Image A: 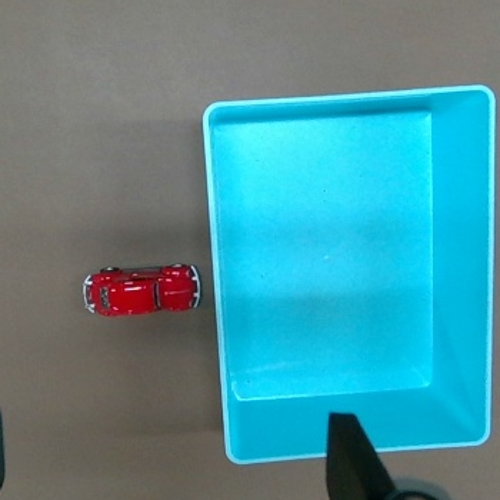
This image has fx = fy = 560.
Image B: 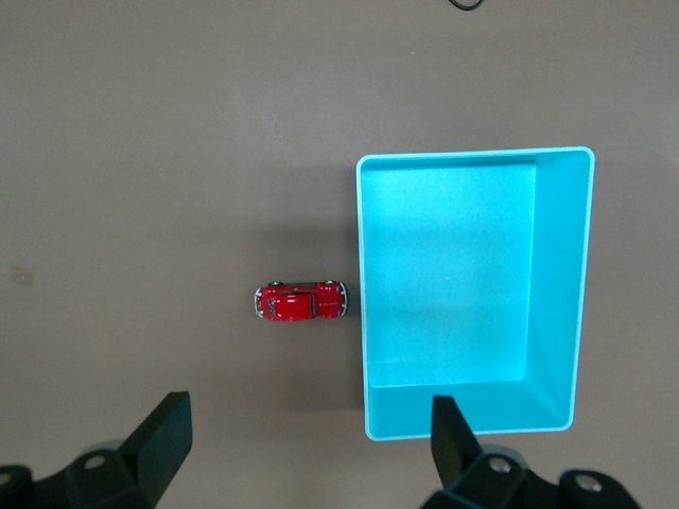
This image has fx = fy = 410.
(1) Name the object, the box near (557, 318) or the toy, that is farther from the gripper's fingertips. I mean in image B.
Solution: The box.
